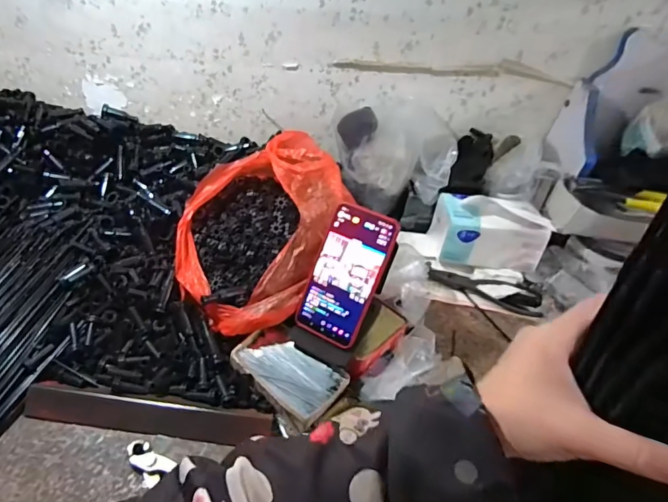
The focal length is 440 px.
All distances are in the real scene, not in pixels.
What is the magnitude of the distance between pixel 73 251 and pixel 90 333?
13.6 centimetres

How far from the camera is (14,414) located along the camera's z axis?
0.48 m

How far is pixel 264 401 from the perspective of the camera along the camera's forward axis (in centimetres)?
53.5

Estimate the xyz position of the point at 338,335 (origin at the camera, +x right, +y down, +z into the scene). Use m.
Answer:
(-0.001, 0.102, 0.551)

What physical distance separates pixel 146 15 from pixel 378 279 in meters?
0.58

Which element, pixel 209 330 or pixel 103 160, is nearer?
pixel 209 330

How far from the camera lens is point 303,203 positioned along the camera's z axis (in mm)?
579

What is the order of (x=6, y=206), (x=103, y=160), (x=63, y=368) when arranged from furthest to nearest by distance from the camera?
(x=103, y=160) → (x=6, y=206) → (x=63, y=368)

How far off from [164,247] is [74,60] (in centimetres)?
42.3

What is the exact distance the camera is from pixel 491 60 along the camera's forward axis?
29.84 inches

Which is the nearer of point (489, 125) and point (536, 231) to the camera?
point (536, 231)

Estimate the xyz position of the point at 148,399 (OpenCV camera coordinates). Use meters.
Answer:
(-0.226, 0.179, 0.513)

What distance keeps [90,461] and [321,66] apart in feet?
2.20

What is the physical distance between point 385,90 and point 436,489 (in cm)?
65.9

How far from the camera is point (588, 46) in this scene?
750 mm

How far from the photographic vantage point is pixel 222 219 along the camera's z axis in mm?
638

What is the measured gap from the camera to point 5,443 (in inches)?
18.16

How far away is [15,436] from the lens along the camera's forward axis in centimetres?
46.8

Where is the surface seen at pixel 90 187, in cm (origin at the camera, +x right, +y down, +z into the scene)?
(-45.5, -11.7, 75.7)

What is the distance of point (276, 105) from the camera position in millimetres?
813

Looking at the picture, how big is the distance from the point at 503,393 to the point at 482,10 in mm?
624

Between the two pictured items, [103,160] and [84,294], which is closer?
[84,294]

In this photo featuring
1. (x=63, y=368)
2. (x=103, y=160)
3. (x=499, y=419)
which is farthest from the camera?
(x=103, y=160)
